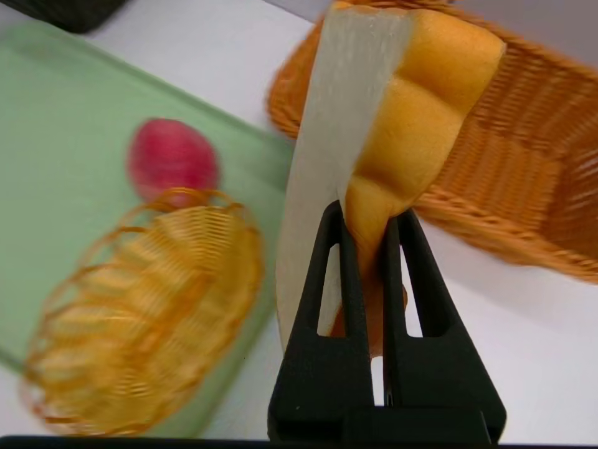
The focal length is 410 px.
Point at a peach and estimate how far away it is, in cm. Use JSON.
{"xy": [172, 155], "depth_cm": 29.8}
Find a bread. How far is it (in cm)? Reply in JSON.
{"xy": [375, 131], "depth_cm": 9.2}
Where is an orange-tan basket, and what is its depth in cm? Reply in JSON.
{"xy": [555, 188], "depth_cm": 39.0}
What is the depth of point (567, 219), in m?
0.353
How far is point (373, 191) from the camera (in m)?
0.100
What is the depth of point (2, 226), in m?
0.334
